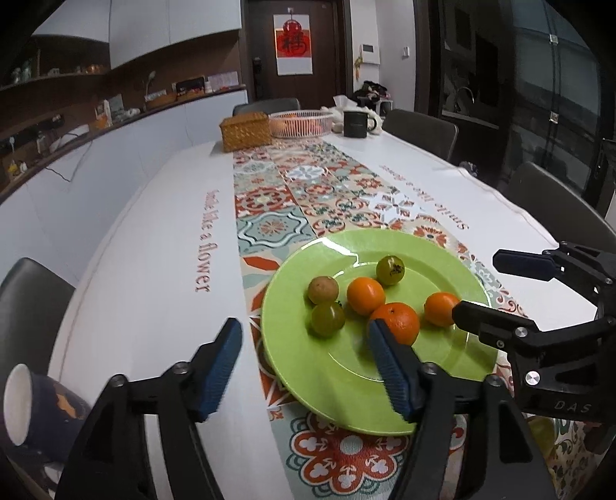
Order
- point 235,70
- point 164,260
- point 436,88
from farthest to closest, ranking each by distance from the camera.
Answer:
point 235,70, point 436,88, point 164,260

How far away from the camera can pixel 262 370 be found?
0.173 meters

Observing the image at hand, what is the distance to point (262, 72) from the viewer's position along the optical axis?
1590mm

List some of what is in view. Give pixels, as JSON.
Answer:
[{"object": "intercom panel", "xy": [369, 53]}, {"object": "red-and-white poster", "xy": [292, 44]}]

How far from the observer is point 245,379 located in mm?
167

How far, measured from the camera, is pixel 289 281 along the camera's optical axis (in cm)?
21.8

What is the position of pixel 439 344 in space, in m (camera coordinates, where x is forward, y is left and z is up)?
(0.171, -0.116, -0.072)

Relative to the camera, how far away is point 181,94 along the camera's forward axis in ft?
4.174

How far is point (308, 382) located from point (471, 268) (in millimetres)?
236

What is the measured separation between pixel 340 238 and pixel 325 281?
7.6 centimetres

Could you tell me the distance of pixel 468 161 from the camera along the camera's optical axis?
182.4 centimetres

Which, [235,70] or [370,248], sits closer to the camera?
[370,248]

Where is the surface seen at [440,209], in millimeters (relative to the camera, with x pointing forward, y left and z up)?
(347, -228, 88)

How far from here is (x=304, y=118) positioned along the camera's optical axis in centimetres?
68.5

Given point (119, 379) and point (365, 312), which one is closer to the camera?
point (119, 379)

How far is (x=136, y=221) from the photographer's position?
379mm

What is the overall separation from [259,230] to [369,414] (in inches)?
10.23

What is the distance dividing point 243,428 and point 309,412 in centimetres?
5.0
